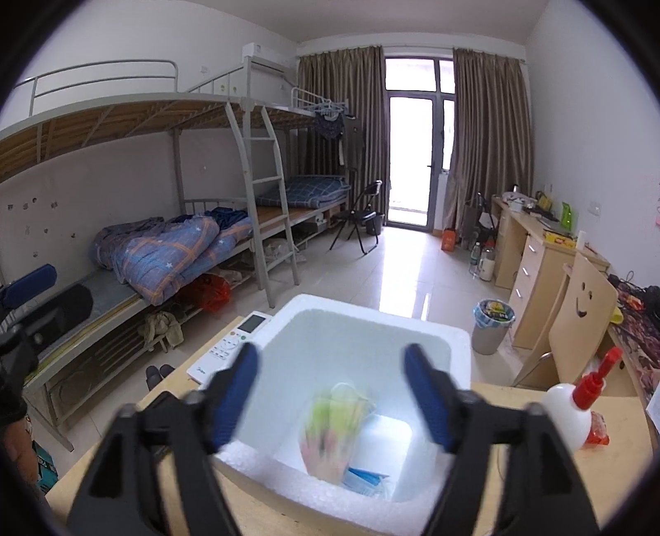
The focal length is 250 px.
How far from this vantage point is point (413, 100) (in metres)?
2.610

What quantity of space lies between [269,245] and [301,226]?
0.847 metres

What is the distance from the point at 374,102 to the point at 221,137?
6.520 ft

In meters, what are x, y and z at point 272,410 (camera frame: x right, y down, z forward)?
(-0.052, 0.116, 0.203)

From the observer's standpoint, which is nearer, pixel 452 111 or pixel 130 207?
pixel 130 207

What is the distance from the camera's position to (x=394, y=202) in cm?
336.9

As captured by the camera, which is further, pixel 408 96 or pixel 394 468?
pixel 408 96

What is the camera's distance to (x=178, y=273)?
42.74 inches

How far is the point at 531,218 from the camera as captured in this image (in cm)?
154.2

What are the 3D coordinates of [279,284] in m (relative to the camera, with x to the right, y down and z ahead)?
(-0.424, 0.028, 2.044)

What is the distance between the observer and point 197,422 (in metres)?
0.062

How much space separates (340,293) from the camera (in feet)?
6.349

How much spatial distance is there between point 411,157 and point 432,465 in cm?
353.4

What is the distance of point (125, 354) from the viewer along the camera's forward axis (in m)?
1.066

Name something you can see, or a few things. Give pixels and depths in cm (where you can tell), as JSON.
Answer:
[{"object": "blurred green mask", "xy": [334, 433]}, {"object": "foam box", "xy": [363, 330], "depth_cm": 21.9}]

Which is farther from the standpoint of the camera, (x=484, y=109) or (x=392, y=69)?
(x=392, y=69)

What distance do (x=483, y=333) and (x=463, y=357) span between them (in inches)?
52.37

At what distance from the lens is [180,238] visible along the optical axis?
1.132m
